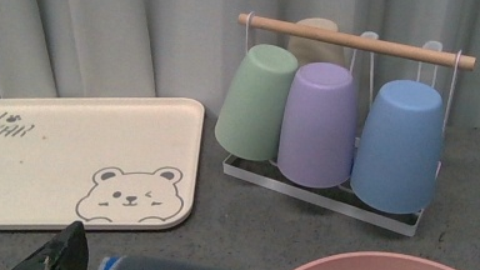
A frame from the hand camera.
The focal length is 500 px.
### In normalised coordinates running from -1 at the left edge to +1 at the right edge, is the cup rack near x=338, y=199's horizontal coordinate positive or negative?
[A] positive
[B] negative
[A]

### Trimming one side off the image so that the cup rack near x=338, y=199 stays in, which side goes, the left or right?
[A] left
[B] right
[A]

